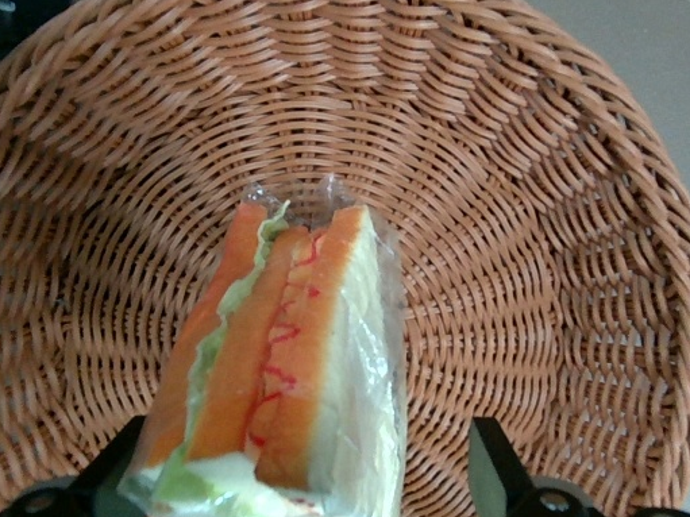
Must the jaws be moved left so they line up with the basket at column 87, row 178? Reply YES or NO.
YES
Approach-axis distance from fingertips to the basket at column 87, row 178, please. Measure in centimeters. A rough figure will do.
Looks like 6 centimeters.
